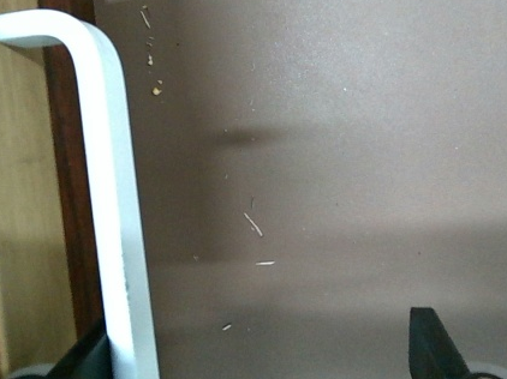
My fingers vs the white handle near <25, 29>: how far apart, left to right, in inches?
Maybe 2.8 in to the left.
